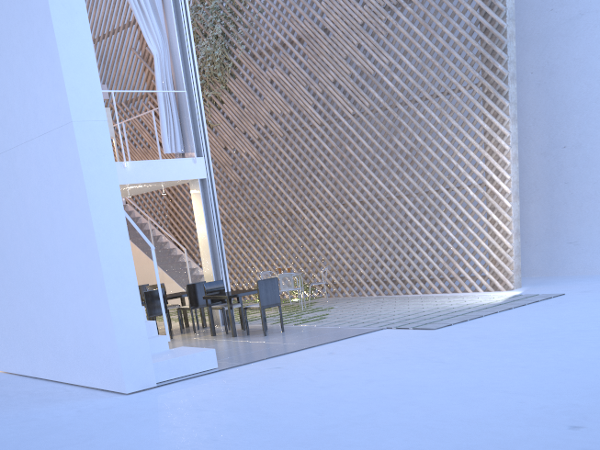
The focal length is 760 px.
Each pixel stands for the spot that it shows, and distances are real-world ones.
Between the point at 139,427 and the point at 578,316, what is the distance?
9.94ft

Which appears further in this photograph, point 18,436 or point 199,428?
point 18,436

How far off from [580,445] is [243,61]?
711cm

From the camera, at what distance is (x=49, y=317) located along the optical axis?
4.79 metres

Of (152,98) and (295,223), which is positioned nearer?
(295,223)

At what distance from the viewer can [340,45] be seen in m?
8.00

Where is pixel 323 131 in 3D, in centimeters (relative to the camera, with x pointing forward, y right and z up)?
(821, 23, 85)

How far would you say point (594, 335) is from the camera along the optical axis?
13.8 ft

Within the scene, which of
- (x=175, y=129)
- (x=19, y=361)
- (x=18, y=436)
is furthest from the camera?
(x=175, y=129)

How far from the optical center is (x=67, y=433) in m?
3.36

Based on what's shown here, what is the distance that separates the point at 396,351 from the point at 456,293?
2.86 meters

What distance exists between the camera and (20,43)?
4.45m

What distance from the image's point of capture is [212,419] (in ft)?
10.9

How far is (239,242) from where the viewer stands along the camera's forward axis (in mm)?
9306

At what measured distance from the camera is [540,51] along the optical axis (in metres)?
7.75

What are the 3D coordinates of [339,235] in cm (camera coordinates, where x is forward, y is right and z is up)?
(815, 40, -12)

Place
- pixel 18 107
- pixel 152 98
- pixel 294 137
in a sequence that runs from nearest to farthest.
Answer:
pixel 18 107, pixel 294 137, pixel 152 98

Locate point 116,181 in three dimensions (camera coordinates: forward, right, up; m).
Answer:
(4.24, -0.96, 0.20)

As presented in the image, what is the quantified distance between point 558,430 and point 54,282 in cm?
317

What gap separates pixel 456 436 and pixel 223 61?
706cm

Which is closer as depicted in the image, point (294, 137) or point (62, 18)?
point (62, 18)

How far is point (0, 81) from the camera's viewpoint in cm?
474

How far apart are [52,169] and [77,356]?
3.42 ft
